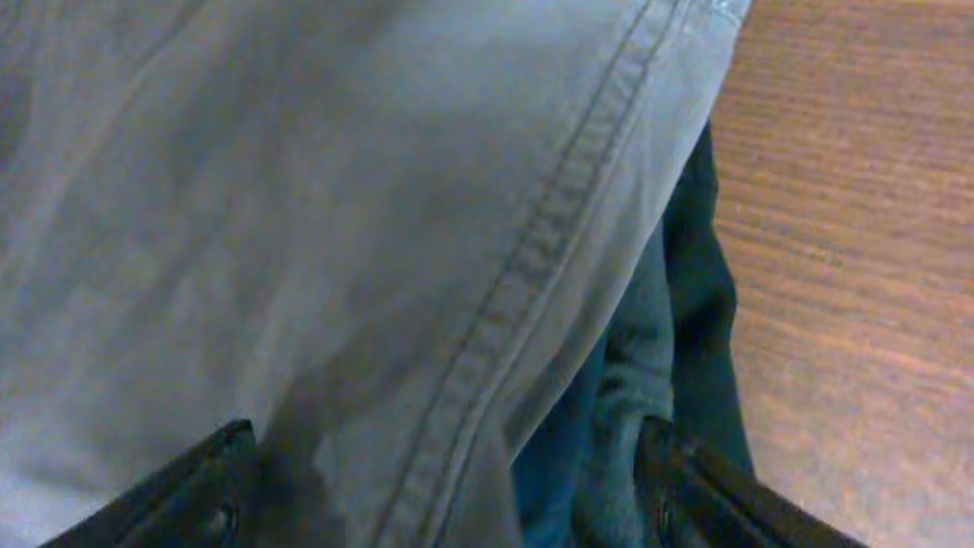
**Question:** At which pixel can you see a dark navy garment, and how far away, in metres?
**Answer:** (671, 372), 0.146 metres

